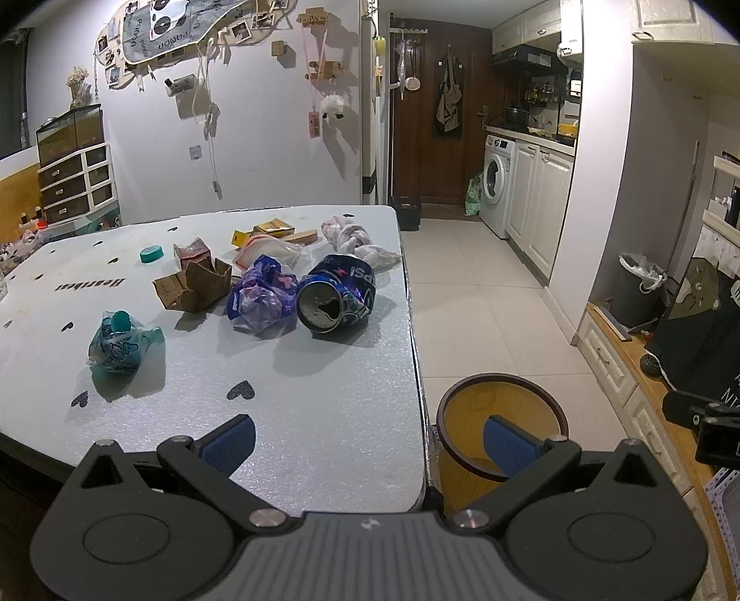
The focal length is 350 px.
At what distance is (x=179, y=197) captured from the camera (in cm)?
123.9

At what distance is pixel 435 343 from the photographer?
1.56m

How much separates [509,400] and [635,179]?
1164 mm

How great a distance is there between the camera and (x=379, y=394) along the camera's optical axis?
0.30 m

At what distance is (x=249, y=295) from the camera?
0.37 meters

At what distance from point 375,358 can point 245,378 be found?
129 millimetres

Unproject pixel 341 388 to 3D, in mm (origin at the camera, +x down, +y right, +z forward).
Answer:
(46, -24, 305)

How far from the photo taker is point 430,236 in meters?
2.63

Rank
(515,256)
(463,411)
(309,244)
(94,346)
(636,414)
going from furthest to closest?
(515,256)
(636,414)
(463,411)
(309,244)
(94,346)

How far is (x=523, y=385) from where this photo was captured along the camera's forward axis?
0.64 metres

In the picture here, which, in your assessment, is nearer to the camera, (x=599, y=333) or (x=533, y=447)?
(x=533, y=447)

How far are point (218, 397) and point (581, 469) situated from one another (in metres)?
0.29

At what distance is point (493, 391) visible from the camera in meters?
0.68

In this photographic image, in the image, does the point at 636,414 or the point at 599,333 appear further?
the point at 599,333

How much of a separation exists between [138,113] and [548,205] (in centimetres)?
221.4

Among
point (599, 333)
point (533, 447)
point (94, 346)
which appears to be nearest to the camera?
point (533, 447)

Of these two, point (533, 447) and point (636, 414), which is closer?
point (533, 447)

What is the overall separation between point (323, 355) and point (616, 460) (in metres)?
0.29

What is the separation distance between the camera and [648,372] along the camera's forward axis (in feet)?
3.22

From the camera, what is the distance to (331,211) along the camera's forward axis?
0.72m

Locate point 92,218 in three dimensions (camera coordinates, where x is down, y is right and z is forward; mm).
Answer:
(-512, -1189, 1063)

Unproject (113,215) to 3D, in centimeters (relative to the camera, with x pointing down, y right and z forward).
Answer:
(-56.6, -118.9, 120.7)

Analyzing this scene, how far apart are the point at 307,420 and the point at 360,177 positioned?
115.3 cm
